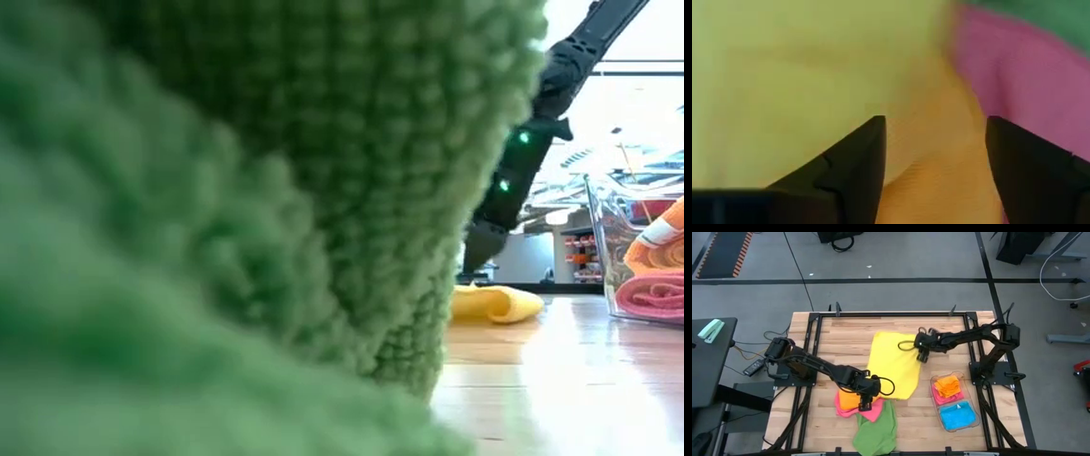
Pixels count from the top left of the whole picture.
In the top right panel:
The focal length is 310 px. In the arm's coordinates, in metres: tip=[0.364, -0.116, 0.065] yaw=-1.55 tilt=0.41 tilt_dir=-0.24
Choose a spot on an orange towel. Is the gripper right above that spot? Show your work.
Orange towel: pixel (930, 190)
Where the gripper would land: (922, 120)
Offset right in the image ~ 0.004 m
Offset up in the image ~ -0.036 m
Image right, in the arm's axes = (cos(yaw), sin(yaw)) = (cos(-1.55), sin(-1.55)) = (0.021, -1.000)
Image up, in the arm's axes = (-sin(yaw), cos(yaw)) = (1.000, 0.021)
Move = offset right * image right + offset up * image up = 0.004 * (0.021, -1.000) + (-0.036) * (1.000, 0.021) = (-0.036, -0.005) m
New position = tip + move = (0.364, -0.116) + (-0.036, -0.005) = (0.328, -0.121) m
Distance to move = sqrt((-0.036)**2 + (-0.005)**2) = 0.036 m
Lined up (within 0.02 m)? 0.036 >= 0.02, so no
